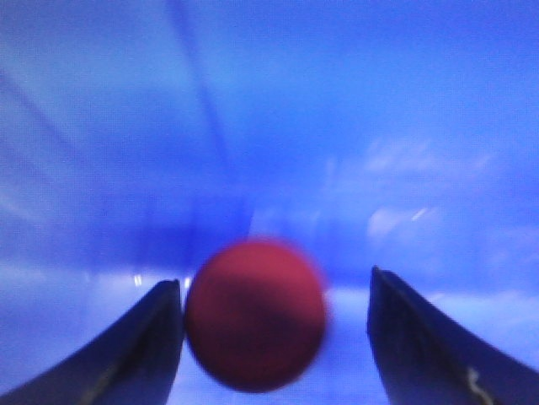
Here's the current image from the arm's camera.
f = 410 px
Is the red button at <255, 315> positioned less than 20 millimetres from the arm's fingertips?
Yep

